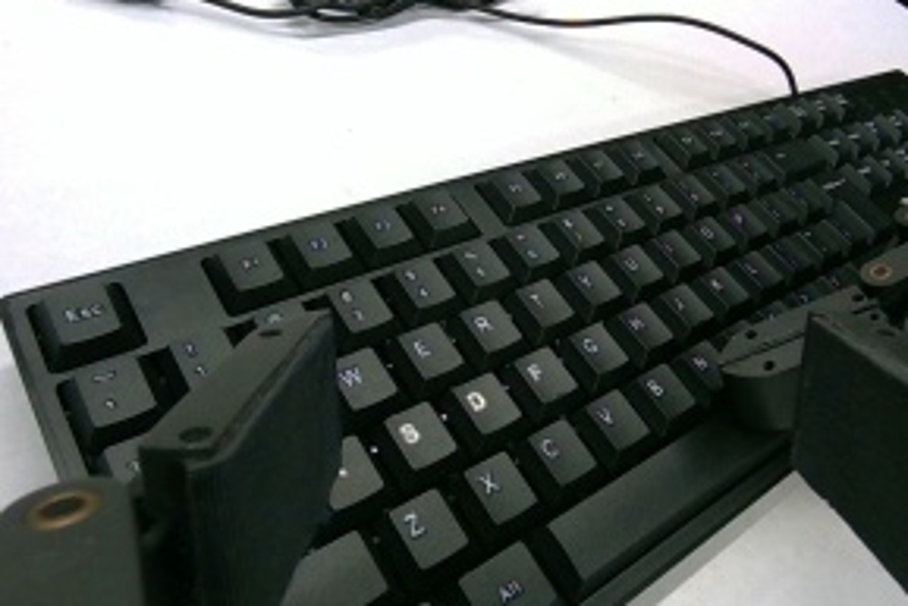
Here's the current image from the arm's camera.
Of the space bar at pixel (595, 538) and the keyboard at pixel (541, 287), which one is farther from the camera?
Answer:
the keyboard
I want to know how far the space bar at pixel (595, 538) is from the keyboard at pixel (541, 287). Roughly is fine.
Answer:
roughly 7 cm
